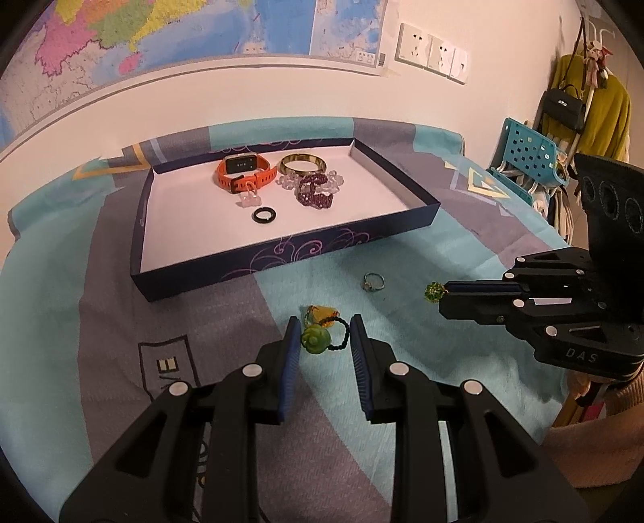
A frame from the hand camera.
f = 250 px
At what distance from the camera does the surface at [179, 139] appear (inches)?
About 11.4 inches from the camera.
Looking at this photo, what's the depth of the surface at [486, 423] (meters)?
It's 0.051 meters away.
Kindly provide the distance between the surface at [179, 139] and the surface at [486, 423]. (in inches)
Estimated: 16.6 inches.
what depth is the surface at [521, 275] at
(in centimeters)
12.4 centimeters, roughly.
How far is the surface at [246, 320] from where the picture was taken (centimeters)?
That's 16.3 centimeters.
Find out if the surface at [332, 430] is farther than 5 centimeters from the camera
Yep.
